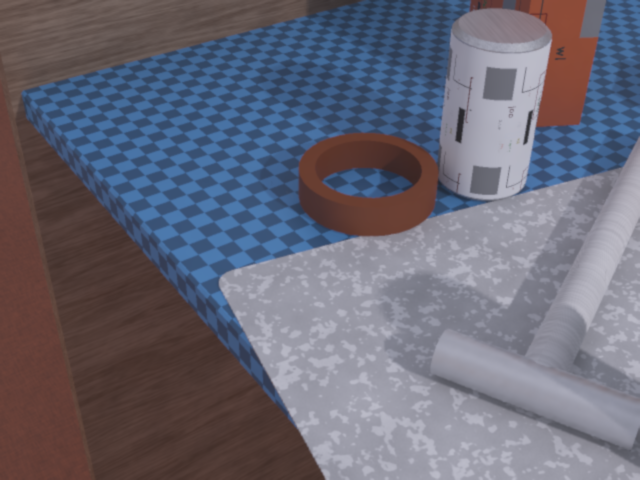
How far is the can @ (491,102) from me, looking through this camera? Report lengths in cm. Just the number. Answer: 58.3
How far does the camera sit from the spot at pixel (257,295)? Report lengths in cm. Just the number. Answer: 54.8
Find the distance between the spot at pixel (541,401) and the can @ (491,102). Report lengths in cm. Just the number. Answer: 21.6
